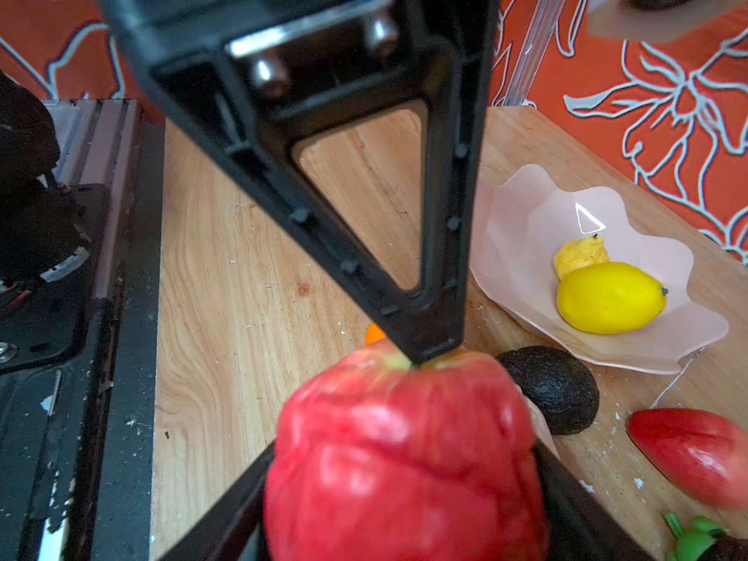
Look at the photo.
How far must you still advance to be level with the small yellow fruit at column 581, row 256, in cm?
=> Roughly 23.9 cm.
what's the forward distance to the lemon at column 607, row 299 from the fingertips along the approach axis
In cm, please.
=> Roughly 17.7 cm.
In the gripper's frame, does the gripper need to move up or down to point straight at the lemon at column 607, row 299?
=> Down.
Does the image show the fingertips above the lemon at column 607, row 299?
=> No.
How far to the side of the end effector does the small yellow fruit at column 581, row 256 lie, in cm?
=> 18.1 cm to the right.
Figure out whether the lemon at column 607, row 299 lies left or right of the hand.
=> Right.
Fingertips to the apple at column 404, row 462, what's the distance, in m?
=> Roughly 0.035 m.
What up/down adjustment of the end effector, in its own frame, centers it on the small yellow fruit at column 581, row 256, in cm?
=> 4.3 cm down.
